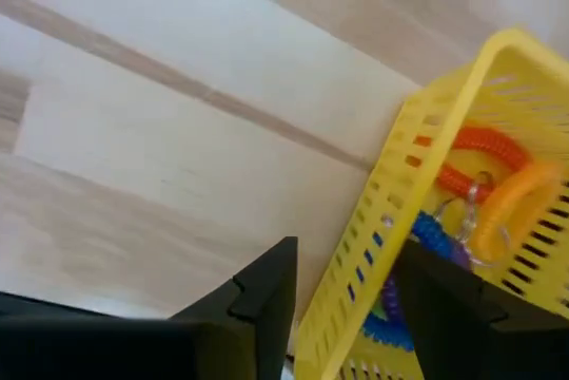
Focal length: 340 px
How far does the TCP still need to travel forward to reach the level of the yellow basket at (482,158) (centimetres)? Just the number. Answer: 5.8
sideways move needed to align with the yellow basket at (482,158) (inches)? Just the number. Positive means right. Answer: +2.7
